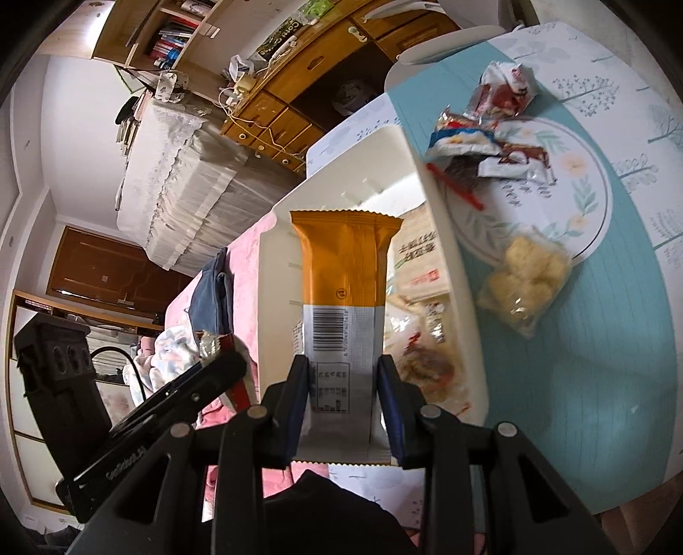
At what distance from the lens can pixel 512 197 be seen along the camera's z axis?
218 millimetres

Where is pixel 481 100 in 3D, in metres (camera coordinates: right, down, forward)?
(0.156, -0.217, 0.202)

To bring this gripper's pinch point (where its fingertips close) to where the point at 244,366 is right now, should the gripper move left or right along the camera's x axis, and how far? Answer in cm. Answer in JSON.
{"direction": "left", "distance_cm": 6.0}

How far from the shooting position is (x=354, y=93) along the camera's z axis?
118.8 cm

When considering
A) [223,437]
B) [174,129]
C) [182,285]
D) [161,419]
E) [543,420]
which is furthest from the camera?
[182,285]

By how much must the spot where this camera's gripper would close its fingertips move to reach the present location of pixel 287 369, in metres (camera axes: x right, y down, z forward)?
(-0.073, 0.062, 0.202)

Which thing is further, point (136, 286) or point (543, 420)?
point (136, 286)

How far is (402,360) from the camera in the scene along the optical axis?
22.2 cm

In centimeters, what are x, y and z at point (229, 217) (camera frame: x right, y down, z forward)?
(-73.4, -49.9, 153.2)

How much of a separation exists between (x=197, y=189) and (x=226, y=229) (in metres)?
0.405

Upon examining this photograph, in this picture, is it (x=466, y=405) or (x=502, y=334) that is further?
(x=502, y=334)

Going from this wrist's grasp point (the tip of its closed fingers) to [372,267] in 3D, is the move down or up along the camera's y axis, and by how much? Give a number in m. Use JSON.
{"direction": "up", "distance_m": 0.048}

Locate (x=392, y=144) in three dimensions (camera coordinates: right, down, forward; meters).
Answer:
(0.057, -0.170, 0.260)

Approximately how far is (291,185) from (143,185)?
1.089 m

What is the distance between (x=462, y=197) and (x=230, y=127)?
123.6 cm

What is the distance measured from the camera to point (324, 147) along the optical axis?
0.463 metres

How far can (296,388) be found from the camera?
96mm

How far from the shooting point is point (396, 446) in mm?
70

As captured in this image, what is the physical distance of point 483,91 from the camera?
186mm

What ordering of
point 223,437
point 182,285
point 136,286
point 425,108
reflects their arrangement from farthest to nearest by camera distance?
point 182,285, point 136,286, point 425,108, point 223,437

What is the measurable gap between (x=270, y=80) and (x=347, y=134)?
800 mm

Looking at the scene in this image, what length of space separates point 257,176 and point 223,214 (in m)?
0.379

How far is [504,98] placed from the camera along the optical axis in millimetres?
185

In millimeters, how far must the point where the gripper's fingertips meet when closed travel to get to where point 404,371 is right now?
103

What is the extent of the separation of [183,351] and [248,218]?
0.960 metres

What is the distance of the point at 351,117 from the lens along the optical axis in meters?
0.429

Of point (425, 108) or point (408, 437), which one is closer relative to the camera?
point (408, 437)
